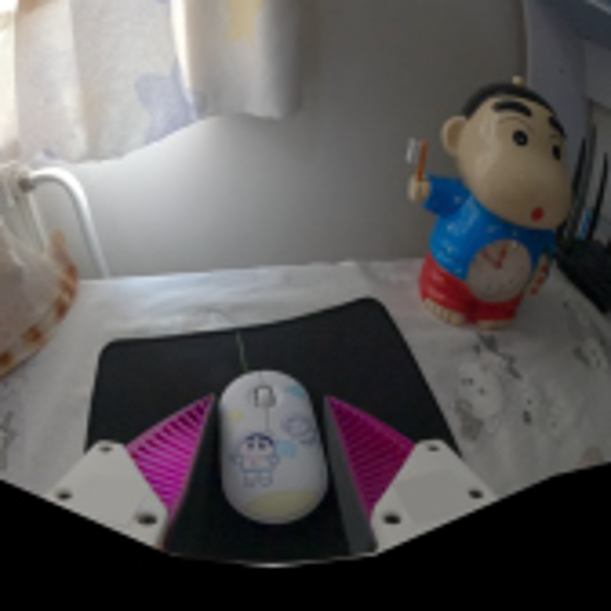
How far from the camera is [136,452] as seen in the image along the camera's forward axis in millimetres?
94

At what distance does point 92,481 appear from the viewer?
69 millimetres

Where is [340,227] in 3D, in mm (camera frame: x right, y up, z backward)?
(65, 142, -572)

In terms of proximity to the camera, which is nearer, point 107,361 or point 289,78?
point 107,361

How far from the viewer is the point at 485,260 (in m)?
0.239

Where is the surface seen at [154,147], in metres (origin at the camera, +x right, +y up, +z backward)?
(-0.238, 0.252, -0.422)

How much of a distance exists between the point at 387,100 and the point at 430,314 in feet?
1.147

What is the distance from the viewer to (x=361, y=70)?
37.6 cm

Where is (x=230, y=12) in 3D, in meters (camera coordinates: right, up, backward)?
(-0.088, 0.389, -0.276)

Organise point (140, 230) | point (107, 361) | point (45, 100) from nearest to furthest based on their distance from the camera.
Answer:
point (107, 361) < point (45, 100) < point (140, 230)

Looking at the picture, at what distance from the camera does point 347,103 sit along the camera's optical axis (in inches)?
16.22

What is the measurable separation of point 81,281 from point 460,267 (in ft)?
1.257

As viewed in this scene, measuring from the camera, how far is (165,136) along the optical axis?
1.085ft

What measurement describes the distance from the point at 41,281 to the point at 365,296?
1.023ft

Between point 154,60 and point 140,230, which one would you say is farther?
point 140,230

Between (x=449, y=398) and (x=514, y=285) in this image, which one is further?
(x=514, y=285)

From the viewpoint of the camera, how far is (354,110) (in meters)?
0.422

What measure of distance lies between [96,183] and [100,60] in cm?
27.9

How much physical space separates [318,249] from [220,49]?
0.396 m

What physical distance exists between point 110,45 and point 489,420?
1.668 feet

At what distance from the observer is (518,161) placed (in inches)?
6.56

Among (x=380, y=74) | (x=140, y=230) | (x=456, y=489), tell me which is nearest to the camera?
(x=456, y=489)

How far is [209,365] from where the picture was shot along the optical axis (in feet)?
0.752
